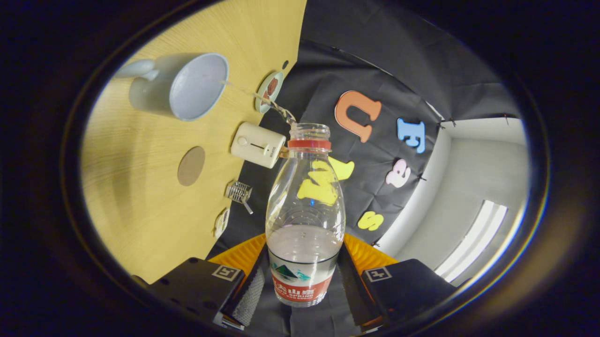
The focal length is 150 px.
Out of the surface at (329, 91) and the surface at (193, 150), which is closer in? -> The surface at (193, 150)
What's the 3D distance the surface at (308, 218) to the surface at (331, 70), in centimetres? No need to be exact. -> Around 97 centimetres
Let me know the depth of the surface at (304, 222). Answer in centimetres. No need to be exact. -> Around 10 centimetres
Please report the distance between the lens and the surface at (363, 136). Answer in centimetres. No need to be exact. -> Around 90 centimetres
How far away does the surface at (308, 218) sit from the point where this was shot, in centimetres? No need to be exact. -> Around 10 centimetres
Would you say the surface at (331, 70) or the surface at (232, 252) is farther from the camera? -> The surface at (331, 70)
